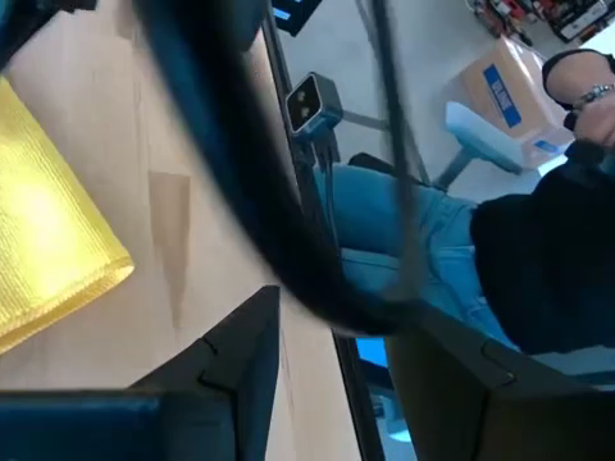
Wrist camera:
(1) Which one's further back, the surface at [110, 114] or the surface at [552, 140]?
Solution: the surface at [552, 140]
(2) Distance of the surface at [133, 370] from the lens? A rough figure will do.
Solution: approximately 23 centimeters
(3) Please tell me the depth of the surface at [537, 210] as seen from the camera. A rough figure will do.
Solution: approximately 63 centimeters
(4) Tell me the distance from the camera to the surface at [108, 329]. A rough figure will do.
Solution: approximately 23 centimeters
